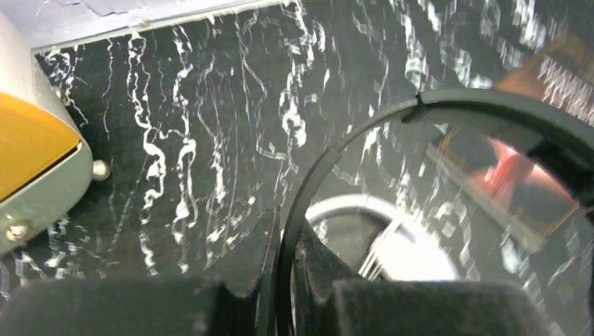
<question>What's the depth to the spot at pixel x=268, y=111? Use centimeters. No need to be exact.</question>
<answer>approximately 40 centimeters</answer>
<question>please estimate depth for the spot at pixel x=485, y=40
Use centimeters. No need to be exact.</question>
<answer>approximately 41 centimeters</answer>
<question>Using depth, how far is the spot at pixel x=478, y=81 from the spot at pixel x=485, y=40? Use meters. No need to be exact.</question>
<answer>approximately 0.06 meters</answer>
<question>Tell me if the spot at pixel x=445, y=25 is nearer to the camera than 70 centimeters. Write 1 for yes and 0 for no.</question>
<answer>1</answer>
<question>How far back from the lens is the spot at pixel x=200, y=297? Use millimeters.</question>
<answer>approximately 33 millimeters</answer>
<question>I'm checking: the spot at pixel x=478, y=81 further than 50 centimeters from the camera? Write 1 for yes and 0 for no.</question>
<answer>0</answer>
